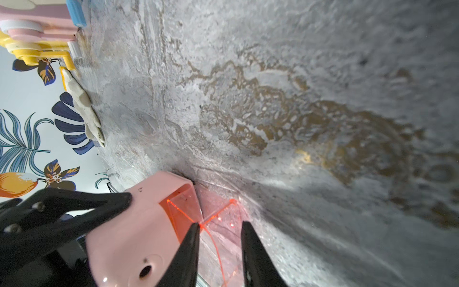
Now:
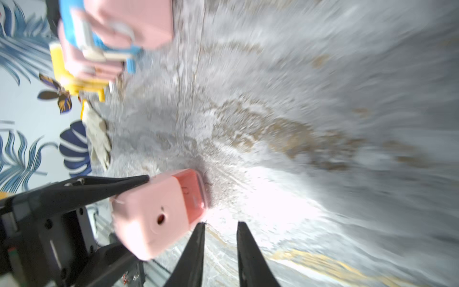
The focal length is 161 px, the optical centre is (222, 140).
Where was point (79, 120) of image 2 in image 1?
[66, 92]
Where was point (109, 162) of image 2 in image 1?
[103, 139]
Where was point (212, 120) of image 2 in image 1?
[198, 98]
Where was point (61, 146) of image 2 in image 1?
[56, 121]
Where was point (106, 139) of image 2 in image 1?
[93, 114]
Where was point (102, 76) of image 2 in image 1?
[55, 35]
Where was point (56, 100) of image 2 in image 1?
[35, 69]
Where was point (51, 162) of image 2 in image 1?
[51, 139]
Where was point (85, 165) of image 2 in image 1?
[87, 139]
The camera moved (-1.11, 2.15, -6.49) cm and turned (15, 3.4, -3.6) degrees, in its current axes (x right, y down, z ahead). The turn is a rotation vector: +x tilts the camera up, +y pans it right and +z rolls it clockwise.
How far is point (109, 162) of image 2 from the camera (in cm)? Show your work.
In image 1: (103, 139)
Lens distortion: small
Corrected for the turn = (103, 139) rotated by (-15, -3.4, 3.6) degrees = (83, 175)
Disparity in x = 83 - 109 = -26 px
Pixels from centre = 83 - 222 = -139 px
Depth = (focal length * move right - pixels from centre * move ahead) / disparity = (161 * (-1.11) - (-139) * (-6.49)) / (-26) = (-178.71 - 902.11) / (-26) = -1080.82 / (-26) = 41.6 cm
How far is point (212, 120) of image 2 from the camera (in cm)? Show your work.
In image 1: (198, 98)
Lens distortion: small
Corrected for the turn = (198, 98) rotated by (-15, -3.4, 3.6) degrees = (190, 139)
Disparity in x = 190 - 212 = -22 px
Pixels from centre = 190 - 222 = -32 px
Depth = (focal length * move right - pixels from centre * move ahead) / disparity = (161 * (-1.11) - (-32) * (-6.49)) / (-22) = (-178.71 - 207.68) / (-22) = -386.39 / (-22) = 17.6 cm
